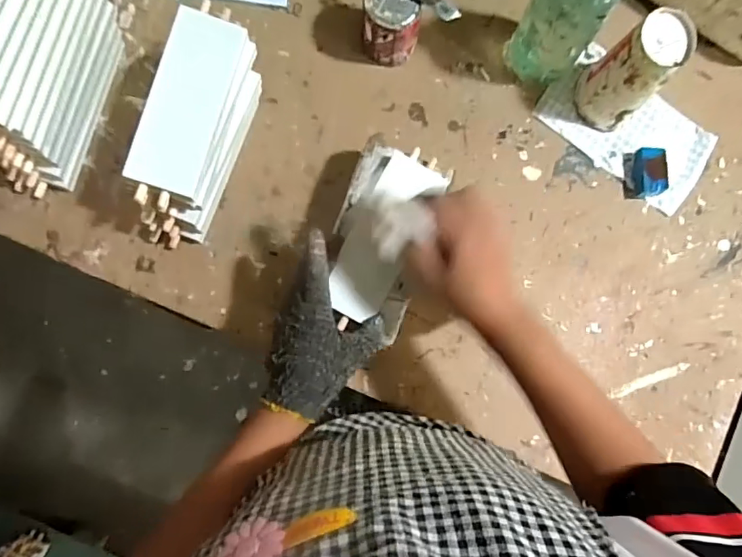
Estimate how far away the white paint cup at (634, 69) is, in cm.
56.7
